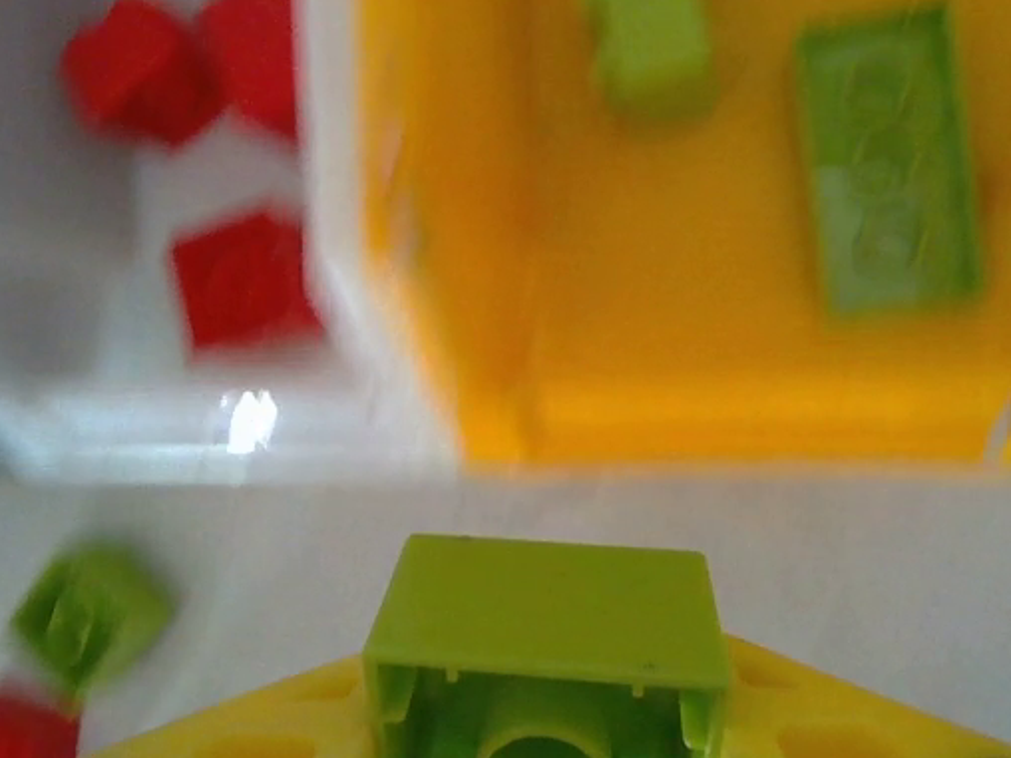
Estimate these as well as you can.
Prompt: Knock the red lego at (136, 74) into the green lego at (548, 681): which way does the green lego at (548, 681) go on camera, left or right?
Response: Right.

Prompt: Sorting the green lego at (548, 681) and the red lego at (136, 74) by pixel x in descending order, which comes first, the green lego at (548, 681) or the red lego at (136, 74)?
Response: The green lego.

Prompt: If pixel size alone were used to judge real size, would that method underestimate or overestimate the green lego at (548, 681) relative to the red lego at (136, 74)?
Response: Overestimate.

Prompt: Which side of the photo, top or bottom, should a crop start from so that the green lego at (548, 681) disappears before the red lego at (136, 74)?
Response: Bottom.

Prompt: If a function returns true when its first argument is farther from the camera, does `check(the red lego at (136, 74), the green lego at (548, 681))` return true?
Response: Yes.

